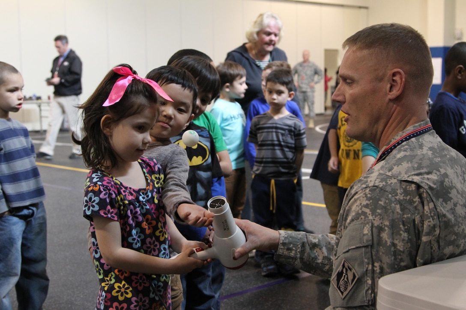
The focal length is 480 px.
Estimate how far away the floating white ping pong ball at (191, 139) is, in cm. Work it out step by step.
Edge pixels: (190, 129), (190, 147)
Real span ≈ 8.1 cm
Span in the image = 147 - 129 = 18 px
Depth = focal length × real span / span in the image = 480 × 8.1 / 18 = 216.0 cm
